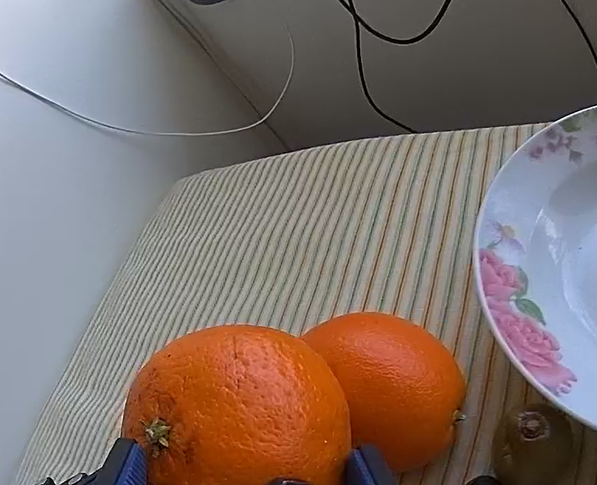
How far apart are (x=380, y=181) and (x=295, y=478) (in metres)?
0.240

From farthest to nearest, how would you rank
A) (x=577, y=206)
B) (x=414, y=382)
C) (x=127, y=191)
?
(x=127, y=191) → (x=577, y=206) → (x=414, y=382)

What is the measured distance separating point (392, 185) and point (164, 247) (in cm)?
21.8

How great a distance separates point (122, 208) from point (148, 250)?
6.8 cm

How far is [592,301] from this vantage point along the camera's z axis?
0.593 ft

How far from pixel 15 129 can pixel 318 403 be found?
41.0 centimetres

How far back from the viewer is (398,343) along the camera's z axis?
168mm

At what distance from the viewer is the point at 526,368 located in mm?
154

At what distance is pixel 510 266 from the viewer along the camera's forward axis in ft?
0.639

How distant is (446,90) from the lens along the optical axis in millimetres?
489

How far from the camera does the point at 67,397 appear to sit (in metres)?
0.359

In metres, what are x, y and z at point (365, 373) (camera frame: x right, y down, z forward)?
(0.024, 0.045, 0.163)

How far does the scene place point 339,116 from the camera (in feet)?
1.896

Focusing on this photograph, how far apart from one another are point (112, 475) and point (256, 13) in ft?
1.678

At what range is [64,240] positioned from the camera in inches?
16.46

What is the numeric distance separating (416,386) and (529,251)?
0.090 m

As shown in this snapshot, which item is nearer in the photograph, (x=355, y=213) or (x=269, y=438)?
(x=269, y=438)

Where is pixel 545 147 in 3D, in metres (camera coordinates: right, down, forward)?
(0.126, -0.053, 0.219)

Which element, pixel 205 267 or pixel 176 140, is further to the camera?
pixel 176 140

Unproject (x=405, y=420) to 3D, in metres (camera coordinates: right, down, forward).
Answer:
(0.039, 0.061, 0.156)

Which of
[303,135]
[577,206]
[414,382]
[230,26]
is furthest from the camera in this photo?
[303,135]

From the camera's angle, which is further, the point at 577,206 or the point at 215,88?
the point at 215,88

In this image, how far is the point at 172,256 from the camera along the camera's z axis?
1.323ft
